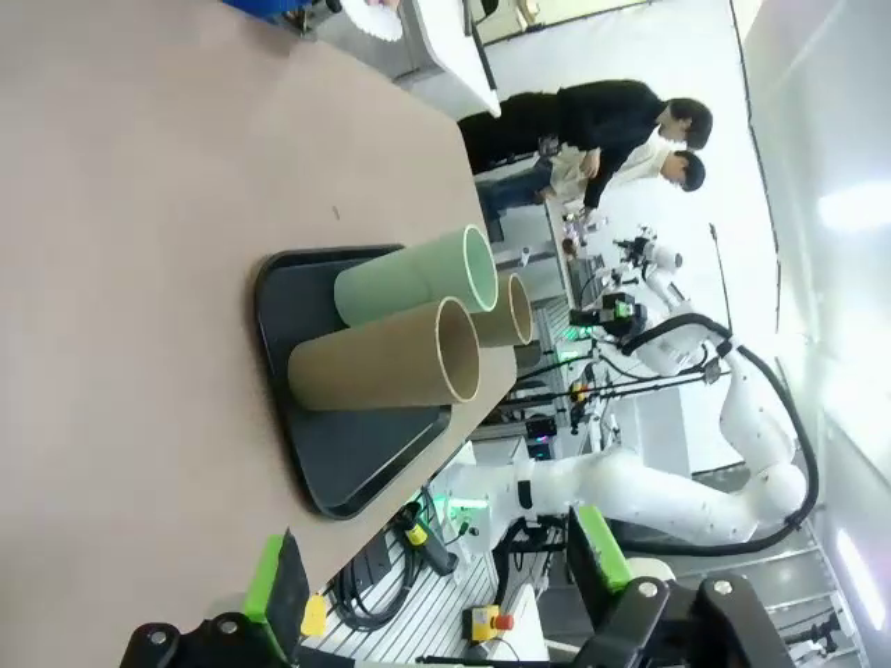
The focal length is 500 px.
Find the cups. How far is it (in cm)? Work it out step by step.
Position in the image: (411, 285)
Opposite edges: (334, 284), (495, 267)
Span in pixels = sqrt((495 - 334)**2 + (284 - 267)**2) = 162 px
Physical span ~ 16.8 cm
Distance = focal length * physical span / span in pixels = 500 * 16.8 / 162 = 51.9 cm
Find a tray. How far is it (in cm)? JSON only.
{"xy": [347, 458], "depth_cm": 48.4}
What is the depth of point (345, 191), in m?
0.57
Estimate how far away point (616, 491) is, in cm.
82.7
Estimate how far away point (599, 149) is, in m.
2.02
